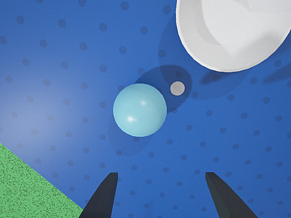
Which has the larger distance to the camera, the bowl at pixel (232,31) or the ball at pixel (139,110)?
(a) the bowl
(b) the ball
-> a
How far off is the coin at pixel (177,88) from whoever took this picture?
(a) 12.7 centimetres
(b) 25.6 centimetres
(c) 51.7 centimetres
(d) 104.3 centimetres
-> b
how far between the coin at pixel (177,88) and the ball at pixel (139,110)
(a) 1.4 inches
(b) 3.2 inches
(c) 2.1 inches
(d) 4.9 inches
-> b
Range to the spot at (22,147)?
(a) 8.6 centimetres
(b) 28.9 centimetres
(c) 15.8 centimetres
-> b
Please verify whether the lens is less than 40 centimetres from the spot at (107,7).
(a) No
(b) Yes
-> b
